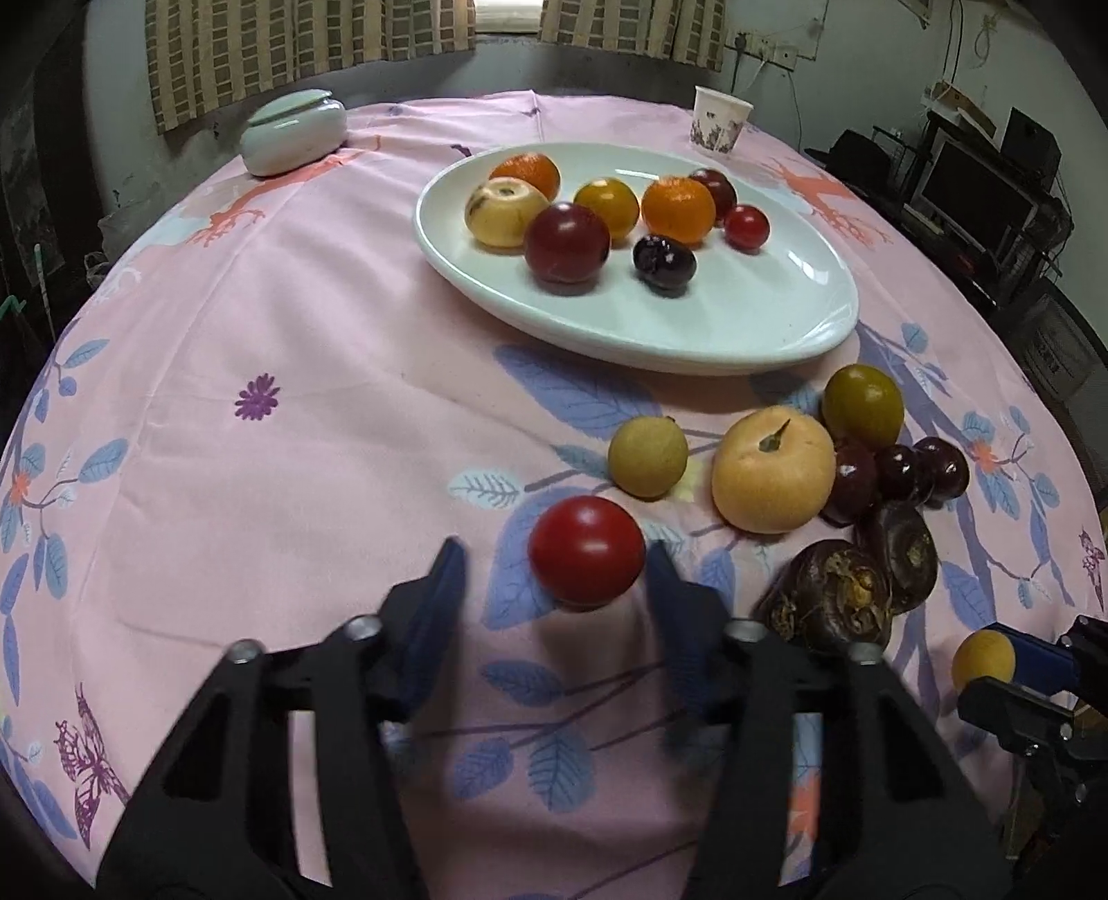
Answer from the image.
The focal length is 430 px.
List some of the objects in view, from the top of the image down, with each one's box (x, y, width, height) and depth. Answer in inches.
- white paper cup: [690, 86, 63, 68], 14.0 in
- white ceramic jar: [240, 89, 106, 88], 12.1 in
- white oval plate: [413, 143, 446, 232], 8.3 in
- dark red grape: [689, 168, 48, 58], 9.3 in
- dark red grape: [524, 201, 87, 83], 6.8 in
- red cherry tomato: [724, 204, 46, 48], 8.9 in
- dark red grape: [633, 234, 64, 57], 7.3 in
- pale yellow apple: [712, 406, 124, 128], 4.5 in
- dark red grape: [822, 442, 55, 85], 5.0 in
- dark red grape: [875, 444, 43, 57], 5.0 in
- red cherry tomato: [528, 496, 117, 113], 4.0 in
- brown water chestnut: [856, 502, 82, 113], 4.4 in
- brown water chestnut: [758, 539, 135, 112], 3.8 in

